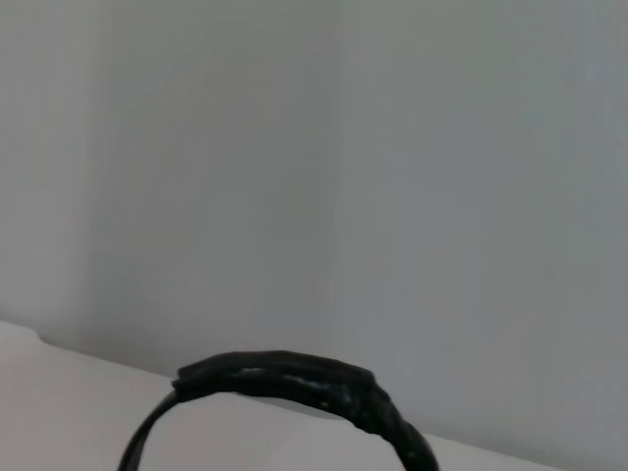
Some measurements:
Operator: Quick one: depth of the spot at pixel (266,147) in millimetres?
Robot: 530mm
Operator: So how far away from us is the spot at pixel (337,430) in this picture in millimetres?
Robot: 480mm
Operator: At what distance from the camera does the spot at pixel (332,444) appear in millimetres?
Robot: 458mm
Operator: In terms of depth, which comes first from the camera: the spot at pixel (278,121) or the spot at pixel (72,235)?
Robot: the spot at pixel (278,121)
